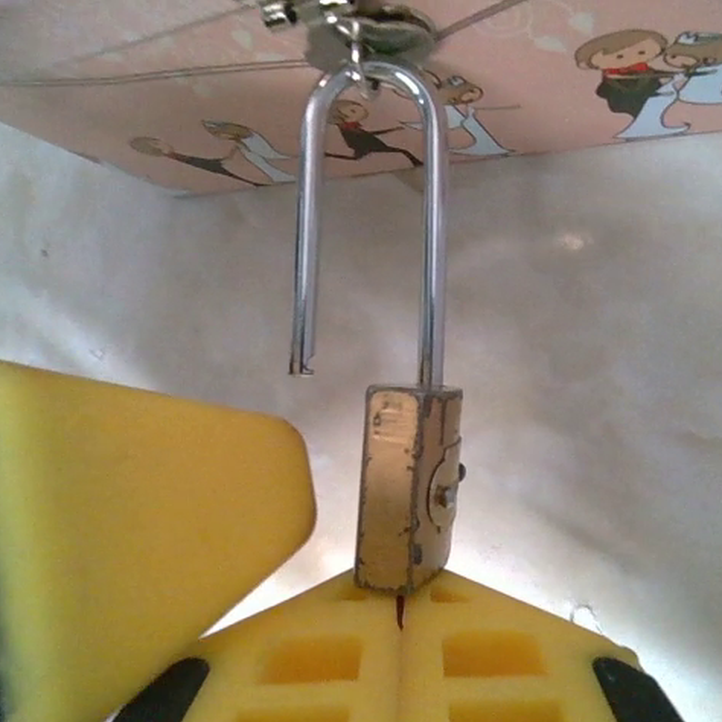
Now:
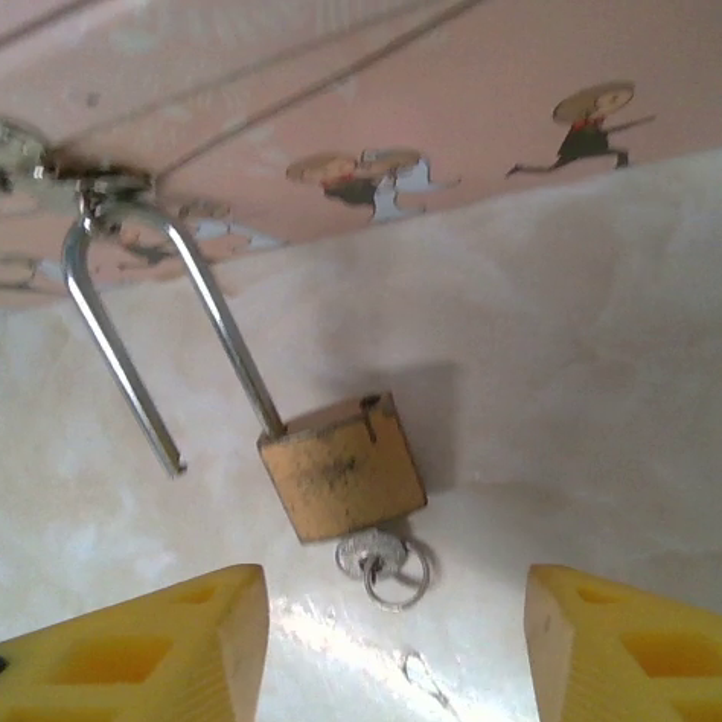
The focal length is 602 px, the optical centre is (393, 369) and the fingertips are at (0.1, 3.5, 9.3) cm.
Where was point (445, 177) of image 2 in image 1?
out of view
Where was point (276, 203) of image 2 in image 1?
[535, 94]
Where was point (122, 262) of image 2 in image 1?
[330, 148]
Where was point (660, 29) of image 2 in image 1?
out of view
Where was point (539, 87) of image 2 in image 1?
out of view
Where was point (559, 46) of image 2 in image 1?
out of view
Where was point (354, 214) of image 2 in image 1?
[606, 124]
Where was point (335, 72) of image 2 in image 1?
out of view
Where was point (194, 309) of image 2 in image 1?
[388, 210]
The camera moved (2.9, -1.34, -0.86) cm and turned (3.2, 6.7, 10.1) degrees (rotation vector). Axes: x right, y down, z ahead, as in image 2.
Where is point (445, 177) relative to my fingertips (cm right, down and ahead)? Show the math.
In image 1: out of view, so can't triangulate
Estimated depth ≈ 12.0 cm
Right of the camera = (x - centre x) × depth / focal length = (445 - 393) × 12.0 / 602 = 1.0 cm
Down from the camera = (y - centre y) × depth / focal length = (177 - 369) × 12.0 / 602 = -3.8 cm
From the fingertips = (right, down, depth) - fingertips = (1.0, -3.8, 12.0) - (0.1, 3.5, 9.3) = (0.9, -7.3, 2.7) cm
Would the fingertips close on that exact spot? no
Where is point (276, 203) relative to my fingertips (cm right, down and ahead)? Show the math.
In image 1: (535, 94)
Lens distortion: small
With the camera's turn undone = (535, 94) rotated by (-3.2, -6.7, -10.1) degrees = (415, 124)
Shift in x = 415 - 276 = 139 px
Pixels from centre = 415 - 393 = 22 px
Depth = (focal length × move right - pixels from centre × move ahead) / shift = (602 × 2.9 - 22 × (-0.86)) / 139 = (1745.8 - (-18.92)) / 139 = 1764.72 / 139 = 12.7 cm
Right of the camera = (x - centre x) × depth / focal length = (276 - 393) × 12.7 / 602 = -2.5 cm
Down from the camera = (y - centre y) × depth / focal length = (203 - 369) × 12.7 / 602 = -3.5 cm
From the fingertips = (right, down, depth) - fingertips = (-2.5, -3.5, 12.7) - (0.1, 3.5, 9.3) = (-2.6, -7.0, 3.4) cm
Would the fingertips close on that exact spot? no
